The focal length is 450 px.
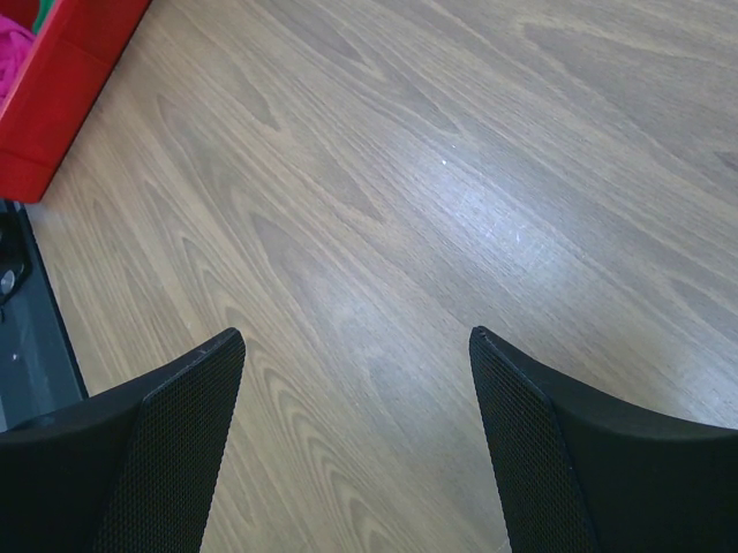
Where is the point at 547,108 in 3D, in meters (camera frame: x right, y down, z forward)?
(0.099, -0.097, 0.255)

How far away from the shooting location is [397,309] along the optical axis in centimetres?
28.1

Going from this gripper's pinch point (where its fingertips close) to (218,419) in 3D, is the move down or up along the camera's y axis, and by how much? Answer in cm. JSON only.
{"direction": "down", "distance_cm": 2.0}

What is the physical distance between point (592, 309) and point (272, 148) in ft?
0.870

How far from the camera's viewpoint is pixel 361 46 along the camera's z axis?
0.335 meters

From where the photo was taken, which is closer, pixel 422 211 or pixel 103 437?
pixel 103 437

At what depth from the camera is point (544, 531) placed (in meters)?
0.087

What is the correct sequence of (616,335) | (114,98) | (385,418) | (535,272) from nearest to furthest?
(616,335) → (535,272) → (385,418) → (114,98)

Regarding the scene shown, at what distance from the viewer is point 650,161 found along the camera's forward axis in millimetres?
223

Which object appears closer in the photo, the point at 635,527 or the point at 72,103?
the point at 635,527

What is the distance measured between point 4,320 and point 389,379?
0.537 m

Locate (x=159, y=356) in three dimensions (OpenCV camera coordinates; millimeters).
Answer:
(-184, 67, 389)

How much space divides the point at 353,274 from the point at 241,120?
0.625 ft

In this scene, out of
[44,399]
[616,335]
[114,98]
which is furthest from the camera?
[114,98]

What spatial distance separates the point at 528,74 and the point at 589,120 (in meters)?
0.049

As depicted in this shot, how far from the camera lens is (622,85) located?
0.237 meters

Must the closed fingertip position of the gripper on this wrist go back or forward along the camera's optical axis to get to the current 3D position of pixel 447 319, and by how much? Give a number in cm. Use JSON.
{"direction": "forward", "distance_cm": 11.3}

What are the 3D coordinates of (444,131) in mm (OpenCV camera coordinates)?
(46, -93, 287)

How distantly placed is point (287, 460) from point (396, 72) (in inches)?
10.88

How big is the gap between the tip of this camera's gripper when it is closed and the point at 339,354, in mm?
151

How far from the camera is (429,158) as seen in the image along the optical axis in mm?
288

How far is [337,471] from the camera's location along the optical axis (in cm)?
28.1

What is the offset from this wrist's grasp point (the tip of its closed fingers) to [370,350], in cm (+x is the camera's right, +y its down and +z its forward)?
(0.5, 2.5, 13.6)

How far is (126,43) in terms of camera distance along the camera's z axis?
518mm

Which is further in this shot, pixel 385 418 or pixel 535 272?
pixel 385 418

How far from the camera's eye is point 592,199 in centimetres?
23.4
